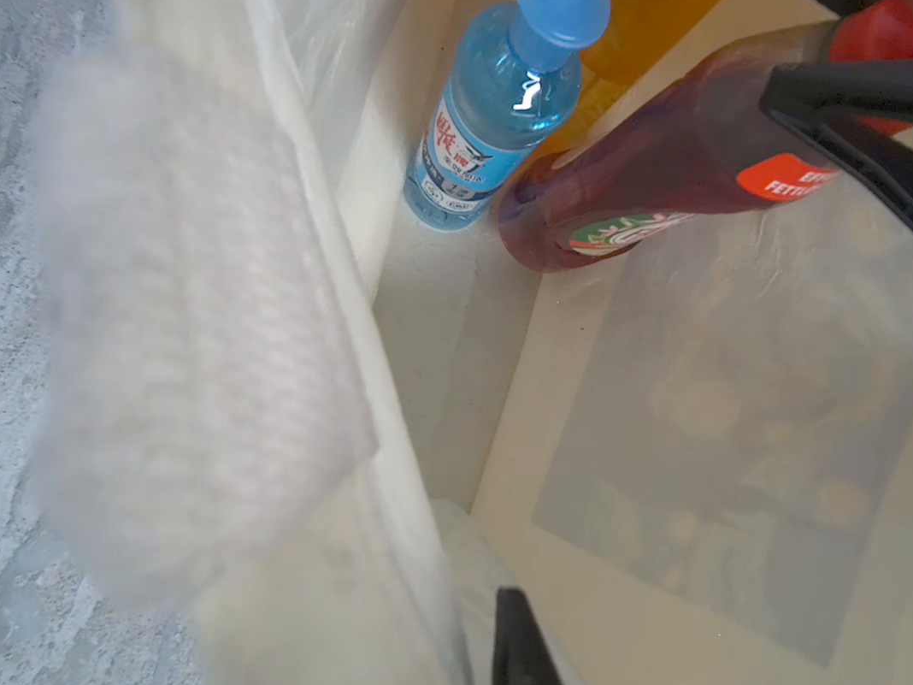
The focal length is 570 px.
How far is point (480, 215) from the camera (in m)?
0.34
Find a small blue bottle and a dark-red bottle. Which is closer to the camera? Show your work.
Small blue bottle: pixel (508, 103), depth ≈ 20.8 cm
Dark-red bottle: pixel (696, 156), depth ≈ 17.9 cm
Depths: 17.9 < 20.8
Closer: dark-red bottle
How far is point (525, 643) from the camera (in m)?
0.08
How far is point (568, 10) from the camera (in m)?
0.18
